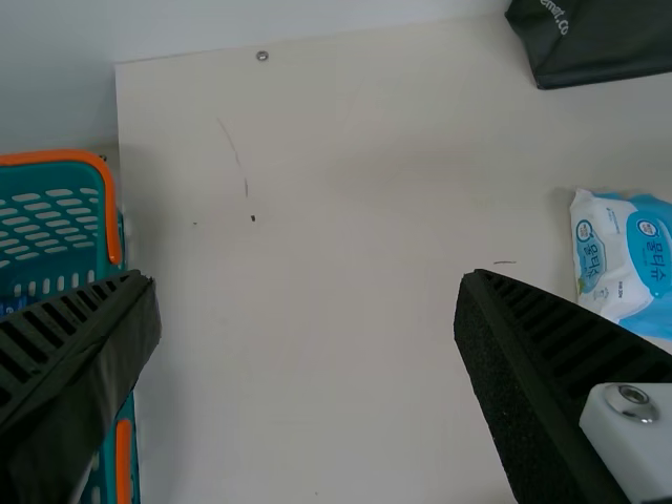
Compared to the wipes pack @ (630,264), how much farther from the lens is point (466,81)? Roughly is fine.
by 0.13 m
At what distance from the camera does point (243,315) appear? Roughly is fine.
Close to 0.38 m.
How far does the camera sit from point (337,249)? Roughly is fine.
0.41 m or so.
